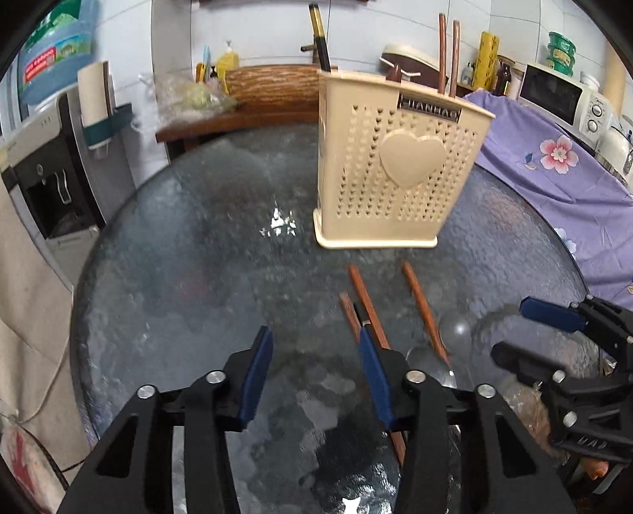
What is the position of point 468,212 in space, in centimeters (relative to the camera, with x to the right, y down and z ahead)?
(22.6, -6.9, 31.3)

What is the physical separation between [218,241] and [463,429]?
248 mm

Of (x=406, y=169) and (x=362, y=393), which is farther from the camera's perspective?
(x=406, y=169)

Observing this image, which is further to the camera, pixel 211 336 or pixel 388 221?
pixel 388 221

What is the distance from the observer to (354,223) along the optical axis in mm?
221

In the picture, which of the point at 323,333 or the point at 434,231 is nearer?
the point at 323,333

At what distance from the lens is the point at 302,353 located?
0.538 ft

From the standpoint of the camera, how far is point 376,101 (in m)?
0.135

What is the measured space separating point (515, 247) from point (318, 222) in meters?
0.286

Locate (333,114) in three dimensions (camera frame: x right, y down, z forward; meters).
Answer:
(0.011, -0.095, 0.144)

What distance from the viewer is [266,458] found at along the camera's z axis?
0.110 m

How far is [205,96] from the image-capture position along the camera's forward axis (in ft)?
1.944

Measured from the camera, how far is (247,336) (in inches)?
6.71

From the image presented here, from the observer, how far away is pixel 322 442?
121 mm

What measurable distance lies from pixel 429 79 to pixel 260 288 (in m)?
1.049

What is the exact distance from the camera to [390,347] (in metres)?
0.169

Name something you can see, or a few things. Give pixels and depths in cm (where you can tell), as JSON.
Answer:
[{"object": "loose wooden chopsticks", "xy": [368, 305], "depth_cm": 18.9}, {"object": "glass desk", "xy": [197, 258]}, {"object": "cream utensil holder", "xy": [394, 165], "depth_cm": 17.4}]

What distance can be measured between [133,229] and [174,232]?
7.1 cm
